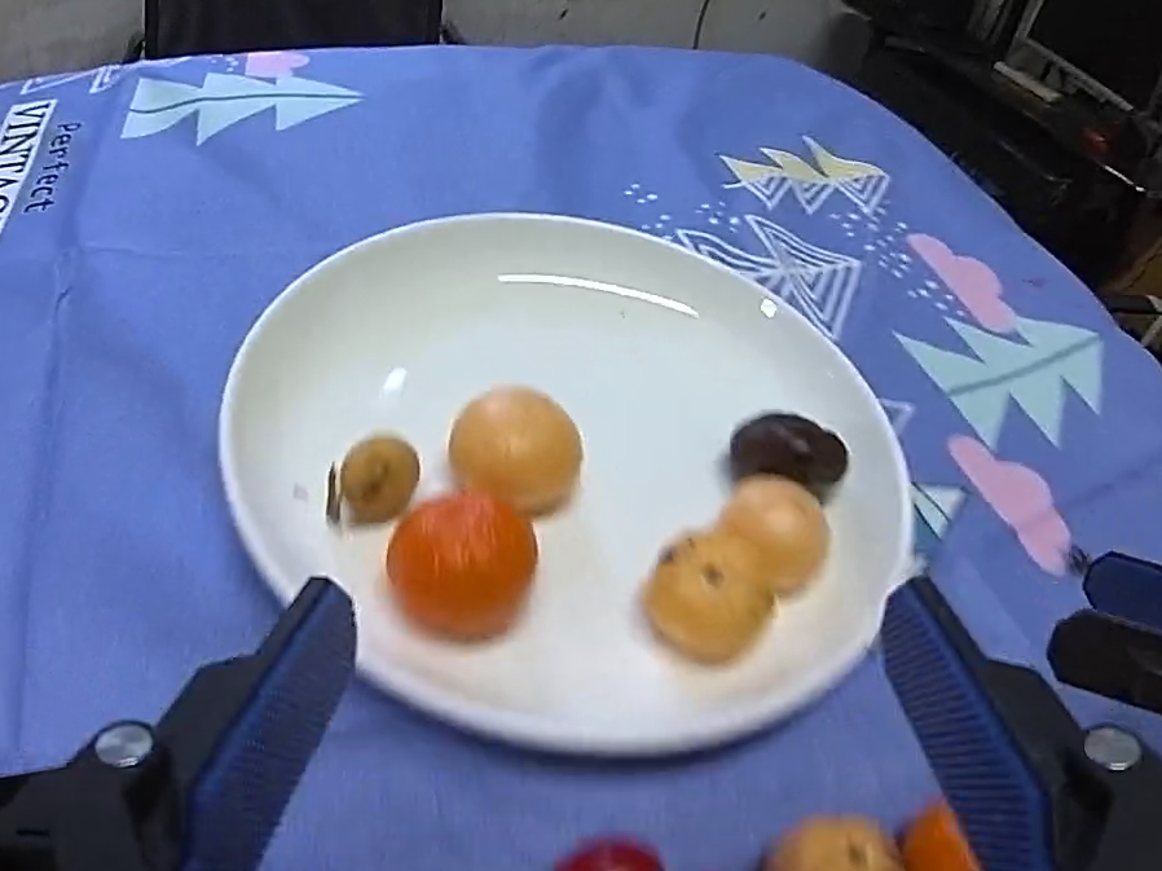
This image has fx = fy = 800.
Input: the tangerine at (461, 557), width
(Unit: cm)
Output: 4.3
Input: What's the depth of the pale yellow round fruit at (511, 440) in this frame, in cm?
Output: 26.6
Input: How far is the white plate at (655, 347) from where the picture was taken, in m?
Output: 0.366
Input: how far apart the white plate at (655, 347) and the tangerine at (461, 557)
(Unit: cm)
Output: 17.1
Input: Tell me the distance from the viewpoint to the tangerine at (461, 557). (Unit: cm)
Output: 21.9
